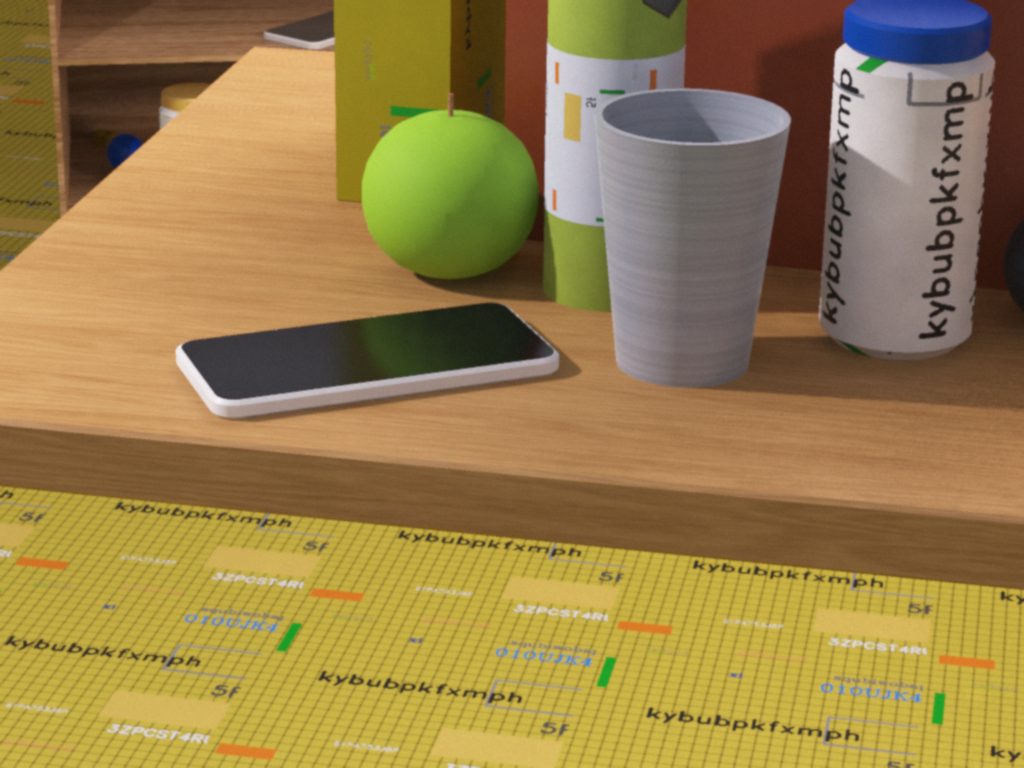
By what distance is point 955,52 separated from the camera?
1.04 meters

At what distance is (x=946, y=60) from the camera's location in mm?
1043

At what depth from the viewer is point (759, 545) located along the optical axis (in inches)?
38.53

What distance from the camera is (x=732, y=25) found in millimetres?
1165

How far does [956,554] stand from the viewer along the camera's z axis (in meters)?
0.96

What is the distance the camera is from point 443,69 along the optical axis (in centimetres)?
124.2

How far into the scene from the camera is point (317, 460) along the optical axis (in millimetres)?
1003

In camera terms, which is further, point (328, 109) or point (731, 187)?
point (328, 109)

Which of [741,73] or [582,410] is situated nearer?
[582,410]

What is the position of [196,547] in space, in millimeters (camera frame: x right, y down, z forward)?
(-295, 153, 2419)

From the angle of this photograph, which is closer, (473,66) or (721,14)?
(721,14)

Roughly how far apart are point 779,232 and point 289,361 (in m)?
0.26

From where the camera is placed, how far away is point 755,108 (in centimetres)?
107.2

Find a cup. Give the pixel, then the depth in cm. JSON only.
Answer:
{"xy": [687, 227], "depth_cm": 103.0}

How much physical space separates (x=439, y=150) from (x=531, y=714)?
1070mm

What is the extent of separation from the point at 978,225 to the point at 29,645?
1.34m

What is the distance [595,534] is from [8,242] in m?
2.31

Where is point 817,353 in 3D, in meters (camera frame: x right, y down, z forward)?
(0.130, -0.013, 1.102)
